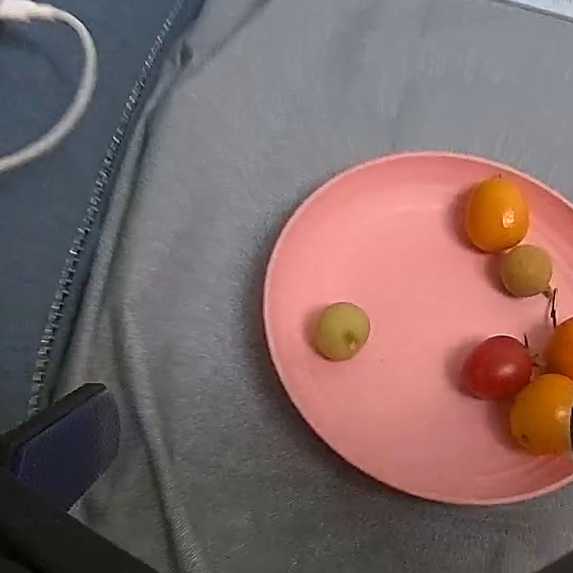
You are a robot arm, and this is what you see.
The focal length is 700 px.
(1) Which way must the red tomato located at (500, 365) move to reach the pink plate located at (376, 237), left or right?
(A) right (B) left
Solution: B
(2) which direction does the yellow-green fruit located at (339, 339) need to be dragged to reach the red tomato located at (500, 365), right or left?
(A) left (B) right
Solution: B
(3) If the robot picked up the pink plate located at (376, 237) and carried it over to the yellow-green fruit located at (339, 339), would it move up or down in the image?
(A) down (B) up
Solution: A
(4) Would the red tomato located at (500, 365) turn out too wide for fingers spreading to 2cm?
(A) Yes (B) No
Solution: A
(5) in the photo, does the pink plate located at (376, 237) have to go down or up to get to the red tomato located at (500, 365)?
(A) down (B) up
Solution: A
